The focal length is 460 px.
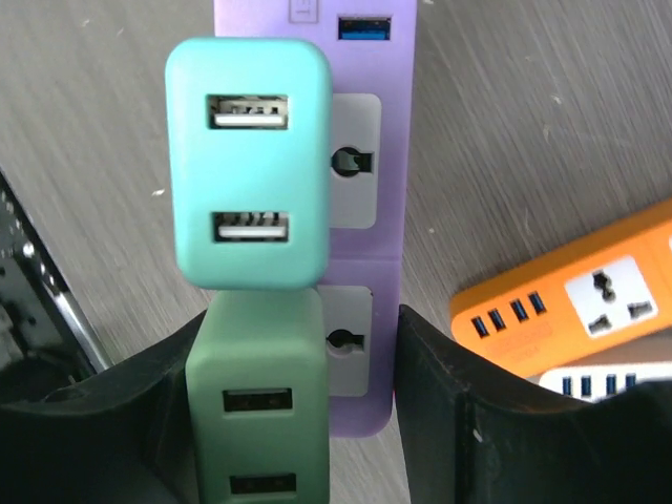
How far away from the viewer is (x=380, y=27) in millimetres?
116

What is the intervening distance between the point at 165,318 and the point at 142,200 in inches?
3.21

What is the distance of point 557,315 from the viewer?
238 millimetres

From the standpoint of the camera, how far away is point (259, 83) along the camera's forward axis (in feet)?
0.263

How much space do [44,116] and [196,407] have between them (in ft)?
0.949

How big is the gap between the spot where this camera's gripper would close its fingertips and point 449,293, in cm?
15.0

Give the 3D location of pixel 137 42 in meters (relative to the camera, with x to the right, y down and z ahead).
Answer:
(-0.121, -0.127, 0.271)

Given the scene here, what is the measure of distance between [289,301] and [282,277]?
0.051 feet

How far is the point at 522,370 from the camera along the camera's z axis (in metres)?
0.248

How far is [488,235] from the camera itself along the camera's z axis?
268 millimetres

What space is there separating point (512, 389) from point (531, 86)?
218 millimetres

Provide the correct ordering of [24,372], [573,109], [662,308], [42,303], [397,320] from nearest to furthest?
[397,320], [662,308], [573,109], [24,372], [42,303]

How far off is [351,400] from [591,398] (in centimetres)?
18.3

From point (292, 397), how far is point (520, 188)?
0.715ft

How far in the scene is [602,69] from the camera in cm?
24.3

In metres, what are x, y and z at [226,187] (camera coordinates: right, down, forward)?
(-0.020, -0.012, 0.083)

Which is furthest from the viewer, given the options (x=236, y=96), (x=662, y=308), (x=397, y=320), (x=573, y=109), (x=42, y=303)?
(x=42, y=303)

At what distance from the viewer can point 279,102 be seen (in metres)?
0.083

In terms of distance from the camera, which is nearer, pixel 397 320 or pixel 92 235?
pixel 397 320

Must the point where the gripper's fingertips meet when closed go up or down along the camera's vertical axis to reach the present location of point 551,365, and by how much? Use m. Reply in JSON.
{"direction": "down", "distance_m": 0.041}

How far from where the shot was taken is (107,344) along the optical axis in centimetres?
31.7

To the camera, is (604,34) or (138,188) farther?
(138,188)

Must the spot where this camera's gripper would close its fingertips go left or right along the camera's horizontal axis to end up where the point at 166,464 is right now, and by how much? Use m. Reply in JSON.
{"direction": "left", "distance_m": 0.022}

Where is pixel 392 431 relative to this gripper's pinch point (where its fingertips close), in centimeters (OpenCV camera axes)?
(4.6, 9.9, 15.3)

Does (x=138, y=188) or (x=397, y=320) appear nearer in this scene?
(x=397, y=320)

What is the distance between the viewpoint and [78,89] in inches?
11.08

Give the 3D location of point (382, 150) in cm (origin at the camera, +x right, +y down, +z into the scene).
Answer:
(1.2, -2.6, 12.0)
